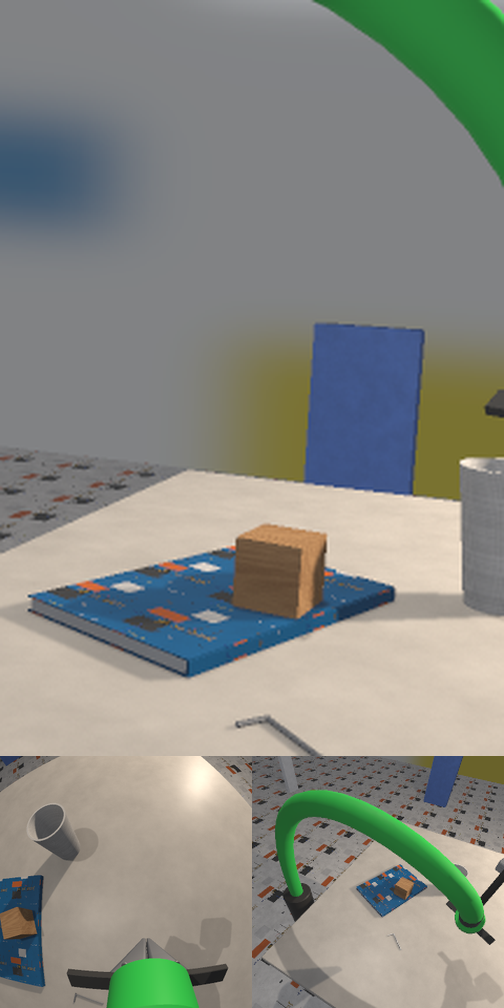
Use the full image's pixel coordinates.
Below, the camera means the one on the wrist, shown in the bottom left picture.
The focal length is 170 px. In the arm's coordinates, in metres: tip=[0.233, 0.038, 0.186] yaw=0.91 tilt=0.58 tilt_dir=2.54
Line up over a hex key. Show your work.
Hex key: pixel (85, 997)
Going straight down, the gripper lands at: (144, 935)
Gap right in the picture ~ -0.106 m
Gap up in the picture ~ -0.119 m
Picture right, in the arm's axes = (cos(yaw), sin(yaw)) = (cos(0.91), sin(0.91)) = (0.614, 0.790)
Picture up, in the arm's axes = (-sin(yaw), cos(yaw)) = (-0.790, 0.614)
Move = gap right * picture right + gap up * picture up = -0.106 * (0.614, 0.790) + (-0.119) * (-0.790, 0.614) = (0.029, -0.157) m
New position = tip + move = (0.233, 0.038) + (0.029, -0.157) = (0.262, -0.119) m
Distance to move = sqrt(0.029**2 + (-0.157)**2) = 0.160 m
Lined up before the move (within 0.02 m)? 0.160 >= 0.02, so no
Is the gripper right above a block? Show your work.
Block: pixel (18, 923)
Going straight down, the gripper lands at: (144, 935)
Gap right in the picture ~ -0.209 m
Gap up in the picture ~ 0.012 m
Picture right, in the arm's axes = (cos(yaw), sin(yaw)) = (cos(0.91), sin(0.91)) = (0.614, 0.790)
Picture up, in the arm's axes = (-sin(yaw), cos(yaw)) = (-0.790, 0.614)
Move = gap right * picture right + gap up * picture up = -0.209 * (0.614, 0.790) + 0.012 * (-0.790, 0.614) = (-0.138, -0.158) m
New position = tip + move = (0.233, 0.038) + (-0.138, -0.158) = (0.095, -0.120) m
Distance to move = sqrt((-0.138)**2 + (-0.158)**2) = 0.210 m
Lined up (within 0.02 m)? 0.210 >= 0.02, so no
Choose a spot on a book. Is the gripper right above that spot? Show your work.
Book: pixel (24, 950)
Going straight down, the gripper lands at: (144, 935)
Gap right in the picture ~ -0.233 m
Gap up in the picture ~ -0.042 m
Picture right, in the arm's axes = (cos(yaw), sin(yaw)) = (cos(0.91), sin(0.91)) = (0.614, 0.790)
Picture up, in the arm's axes = (-sin(yaw), cos(yaw)) = (-0.790, 0.614)
Move = gap right * picture right + gap up * picture up = -0.233 * (0.614, 0.790) + (-0.042) * (-0.790, 0.614) = (-0.110, -0.210) m
New position = tip + move = (0.233, 0.038) + (-0.110, -0.210) = (0.123, -0.172) m
Distance to move = sqrt((-0.110)**2 + (-0.210)**2) = 0.237 m
Lined up (within 0.02 m)? 0.237 >= 0.02, so no
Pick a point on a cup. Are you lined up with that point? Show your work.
Cup: pixel (47, 825)
Going straight down, the gripper lands at: (144, 935)
Gap right in the picture ~ -0.170 m
Gap up in the picture ~ 0.187 m
Picture right, in the arm's axes = (cos(yaw), sin(yaw)) = (cos(0.91), sin(0.91)) = (0.614, 0.790)
Picture up, in the arm's axes = (-sin(yaw), cos(yaw)) = (-0.790, 0.614)
Move = gap right * picture right + gap up * picture up = -0.170 * (0.614, 0.790) + 0.187 * (-0.790, 0.614) = (-0.252, -0.019) m
New position = tip + move = (0.233, 0.038) + (-0.252, -0.019) = (-0.019, 0.019) m
Distance to move = sqrt((-0.252)**2 + (-0.019)**2) = 0.253 m
Lined up (within 0.02 m)? 0.253 >= 0.02, so no
